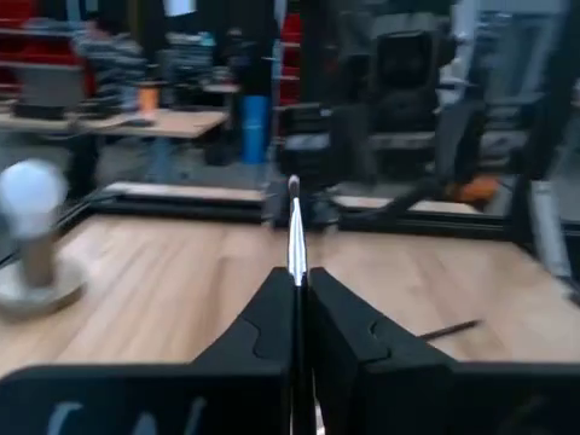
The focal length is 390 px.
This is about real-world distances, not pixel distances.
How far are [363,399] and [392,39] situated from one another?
0.282 meters

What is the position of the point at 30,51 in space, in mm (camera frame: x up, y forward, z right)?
(1537, 3445, -2396)

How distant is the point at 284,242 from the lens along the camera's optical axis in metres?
0.609

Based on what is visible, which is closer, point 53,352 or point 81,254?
point 53,352

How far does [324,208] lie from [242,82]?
357.7 centimetres

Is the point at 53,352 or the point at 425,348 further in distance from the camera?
the point at 53,352

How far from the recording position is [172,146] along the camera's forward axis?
7.094 feet

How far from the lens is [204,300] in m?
0.450

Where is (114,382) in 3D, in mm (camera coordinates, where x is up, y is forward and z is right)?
(-15, 33, -16)

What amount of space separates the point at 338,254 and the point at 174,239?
0.819 feet

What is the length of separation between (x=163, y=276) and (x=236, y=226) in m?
0.188

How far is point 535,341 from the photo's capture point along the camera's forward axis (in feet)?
1.414

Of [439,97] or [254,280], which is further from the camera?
[254,280]

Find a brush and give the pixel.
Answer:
[295,230]

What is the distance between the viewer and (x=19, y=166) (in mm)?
378

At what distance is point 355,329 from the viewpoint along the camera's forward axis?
7.1 cm

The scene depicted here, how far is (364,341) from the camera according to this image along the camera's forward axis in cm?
6.7

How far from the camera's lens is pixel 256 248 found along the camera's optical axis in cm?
58.4
